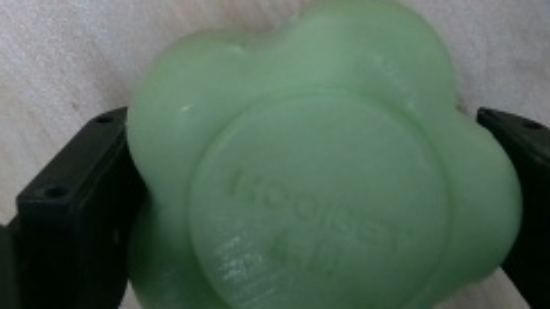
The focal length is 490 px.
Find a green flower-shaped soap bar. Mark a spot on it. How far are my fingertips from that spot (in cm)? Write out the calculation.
Where the fingertips would meet: pixel (299, 137), depth ≈ 11.2 cm
Green flower-shaped soap bar: pixel (330, 210), depth ≈ 6.0 cm
Ahead = object depth - fingertip depth = 6.0 - 11.2 = -5.2 cm
Right of the fingertips ≈ 0.0 cm
Down from the fingertips ≈ 0.5 cm
Straight-line distance = √(ahead² + right² + down²) = √((-5.2)² + 0.0² + 0.5²) = 5.2 cm
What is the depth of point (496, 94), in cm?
10.3
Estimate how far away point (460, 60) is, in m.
0.10
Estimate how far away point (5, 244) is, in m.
0.06
